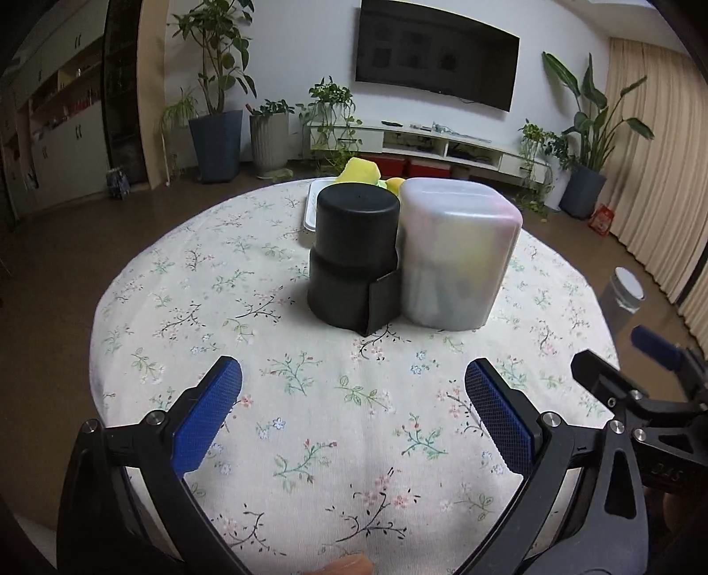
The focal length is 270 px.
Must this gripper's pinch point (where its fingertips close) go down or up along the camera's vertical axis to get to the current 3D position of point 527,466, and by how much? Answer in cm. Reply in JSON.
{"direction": "down", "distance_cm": 1.9}

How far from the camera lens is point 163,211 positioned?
1.457 meters

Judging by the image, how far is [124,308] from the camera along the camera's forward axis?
231 mm

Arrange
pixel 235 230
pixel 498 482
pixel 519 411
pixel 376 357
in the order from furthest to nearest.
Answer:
pixel 235 230, pixel 376 357, pixel 498 482, pixel 519 411

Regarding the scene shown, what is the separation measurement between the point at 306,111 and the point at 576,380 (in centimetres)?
203.4

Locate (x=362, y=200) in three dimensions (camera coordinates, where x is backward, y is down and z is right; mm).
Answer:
(-205, -64, 8)

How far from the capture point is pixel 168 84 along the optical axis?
1.458m

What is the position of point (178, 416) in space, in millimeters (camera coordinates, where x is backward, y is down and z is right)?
(-65, 41, -54)

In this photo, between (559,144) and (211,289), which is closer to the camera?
(211,289)

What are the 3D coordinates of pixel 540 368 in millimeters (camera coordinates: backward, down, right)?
(-217, 86, 190)

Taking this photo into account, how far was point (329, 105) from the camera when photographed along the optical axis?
154.5 cm

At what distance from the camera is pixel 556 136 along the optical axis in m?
1.667

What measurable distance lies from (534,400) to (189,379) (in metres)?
0.301

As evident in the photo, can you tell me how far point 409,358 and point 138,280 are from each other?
0.330 meters

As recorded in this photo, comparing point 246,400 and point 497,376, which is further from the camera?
point 246,400

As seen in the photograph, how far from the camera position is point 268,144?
1623mm

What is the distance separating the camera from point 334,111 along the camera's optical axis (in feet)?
5.185

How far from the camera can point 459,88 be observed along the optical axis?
163.0cm

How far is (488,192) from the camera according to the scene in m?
0.224

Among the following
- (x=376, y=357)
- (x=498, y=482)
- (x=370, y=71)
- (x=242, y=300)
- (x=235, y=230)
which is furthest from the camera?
(x=370, y=71)

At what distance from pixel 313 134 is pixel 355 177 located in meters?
1.513

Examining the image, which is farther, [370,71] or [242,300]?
[370,71]

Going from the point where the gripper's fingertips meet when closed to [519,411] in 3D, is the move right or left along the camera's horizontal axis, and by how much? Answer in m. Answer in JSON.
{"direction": "right", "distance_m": 0.054}

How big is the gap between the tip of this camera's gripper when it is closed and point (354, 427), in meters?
0.083

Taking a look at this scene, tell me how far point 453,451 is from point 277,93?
2.227m

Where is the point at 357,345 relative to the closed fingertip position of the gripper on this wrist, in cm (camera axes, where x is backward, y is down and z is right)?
(-10.5, 2.0, 0.5)

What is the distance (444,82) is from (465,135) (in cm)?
47.4
